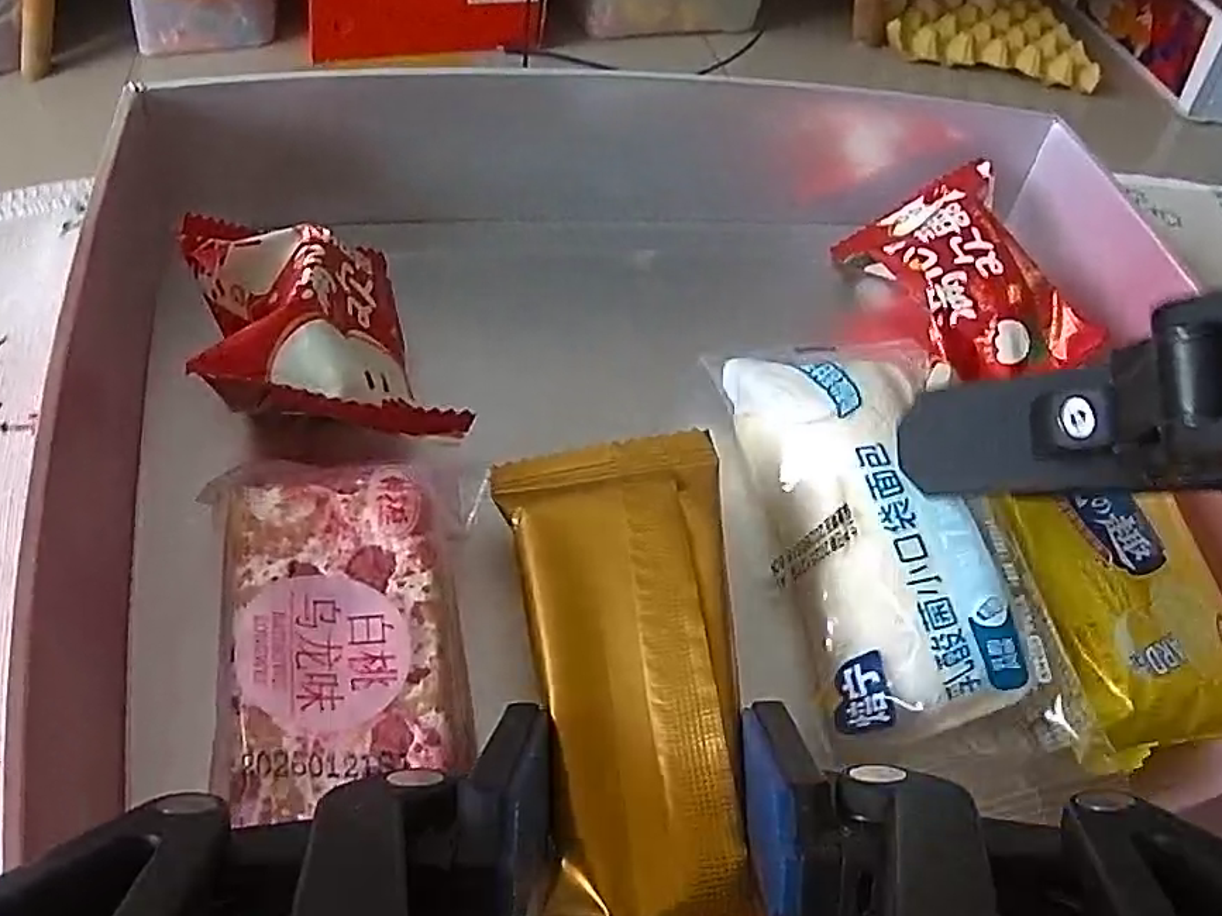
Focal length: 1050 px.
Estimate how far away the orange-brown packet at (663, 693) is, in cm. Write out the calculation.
Physical size ≈ 2.7 cm
Endpoints: (549, 706), (736, 686)
Size in the image = sqrt((736 - 549)^2 + (706 - 686)^2) = 188 px
Depth = focal length * physical size / size in the image = 1050 * 2.7 / 188 = 15.1 cm
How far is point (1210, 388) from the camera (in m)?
0.10
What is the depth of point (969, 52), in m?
1.09
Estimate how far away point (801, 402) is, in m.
0.20
